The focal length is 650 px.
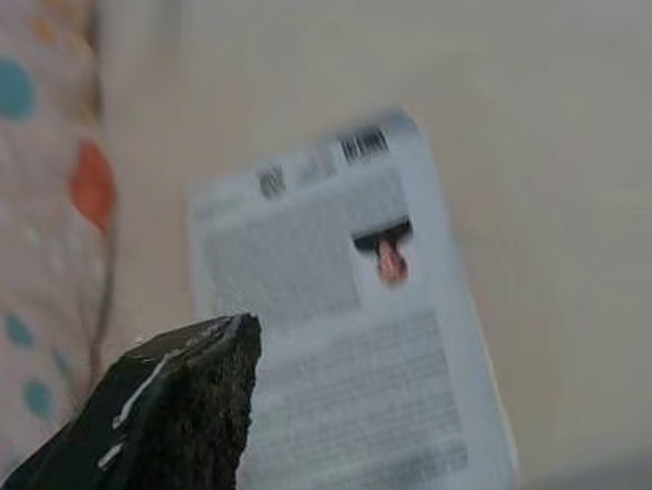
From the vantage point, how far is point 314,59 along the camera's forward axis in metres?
0.420

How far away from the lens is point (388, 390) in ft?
1.018

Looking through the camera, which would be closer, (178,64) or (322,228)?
(322,228)

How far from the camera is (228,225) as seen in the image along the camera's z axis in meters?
0.370

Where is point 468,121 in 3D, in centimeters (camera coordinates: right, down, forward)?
(8.4, -7.2, 37.5)

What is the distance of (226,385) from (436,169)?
11.18 inches

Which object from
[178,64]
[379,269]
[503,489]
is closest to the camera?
[503,489]

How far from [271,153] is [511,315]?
0.170 meters

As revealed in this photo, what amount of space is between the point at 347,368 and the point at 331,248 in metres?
0.067

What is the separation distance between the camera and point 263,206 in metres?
0.371

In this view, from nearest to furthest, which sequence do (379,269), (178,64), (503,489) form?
(503,489) → (379,269) → (178,64)

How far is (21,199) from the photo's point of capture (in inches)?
11.86

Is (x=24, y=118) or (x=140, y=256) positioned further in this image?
(x=140, y=256)

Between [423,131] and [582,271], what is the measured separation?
12.3cm

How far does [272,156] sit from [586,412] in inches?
8.77

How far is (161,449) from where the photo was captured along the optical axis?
0.237ft

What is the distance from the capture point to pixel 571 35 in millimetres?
393

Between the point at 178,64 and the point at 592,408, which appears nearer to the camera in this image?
the point at 592,408

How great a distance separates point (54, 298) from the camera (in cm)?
30.5

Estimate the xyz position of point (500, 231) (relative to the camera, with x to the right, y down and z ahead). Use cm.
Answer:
(9.3, -0.7, 33.6)

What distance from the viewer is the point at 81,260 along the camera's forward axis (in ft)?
1.084

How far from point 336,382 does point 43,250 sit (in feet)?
0.480

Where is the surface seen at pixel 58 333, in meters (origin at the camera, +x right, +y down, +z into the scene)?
(-0.118, 0.040, 0.302)
